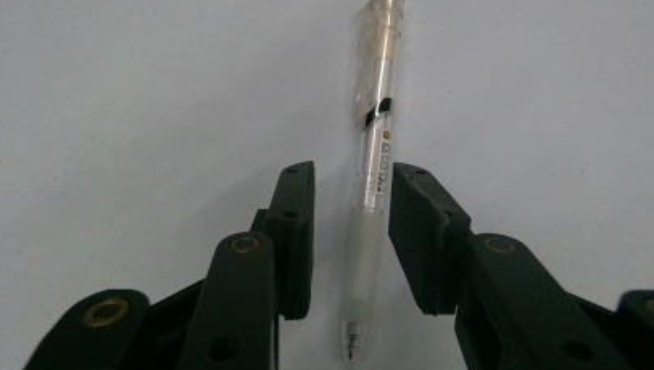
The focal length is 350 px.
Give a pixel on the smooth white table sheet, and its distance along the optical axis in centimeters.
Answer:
(134, 98), 14.7 centimeters

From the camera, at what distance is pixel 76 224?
0.143 metres

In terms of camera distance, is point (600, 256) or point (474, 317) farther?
point (600, 256)

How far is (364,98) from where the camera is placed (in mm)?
142

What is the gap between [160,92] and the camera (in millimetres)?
146

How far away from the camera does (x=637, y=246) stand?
0.429 feet

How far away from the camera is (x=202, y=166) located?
0.143 m

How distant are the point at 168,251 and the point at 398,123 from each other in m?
0.106

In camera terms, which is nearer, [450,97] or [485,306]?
[485,306]

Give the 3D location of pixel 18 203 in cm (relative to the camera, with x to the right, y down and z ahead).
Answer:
(-12.7, 0.8, 14.5)

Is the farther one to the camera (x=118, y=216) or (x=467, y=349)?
(x=118, y=216)

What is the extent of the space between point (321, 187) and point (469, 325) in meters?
0.080

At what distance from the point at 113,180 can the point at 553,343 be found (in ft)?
0.508

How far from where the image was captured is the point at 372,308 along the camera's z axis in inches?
5.04

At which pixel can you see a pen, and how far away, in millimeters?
[374, 168], 127 millimeters

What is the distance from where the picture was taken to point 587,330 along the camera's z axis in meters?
0.052

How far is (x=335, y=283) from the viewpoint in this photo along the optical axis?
0.440 feet

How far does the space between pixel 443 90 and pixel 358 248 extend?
0.243 ft

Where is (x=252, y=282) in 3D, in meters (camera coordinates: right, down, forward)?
(-0.013, 0.017, 0.062)
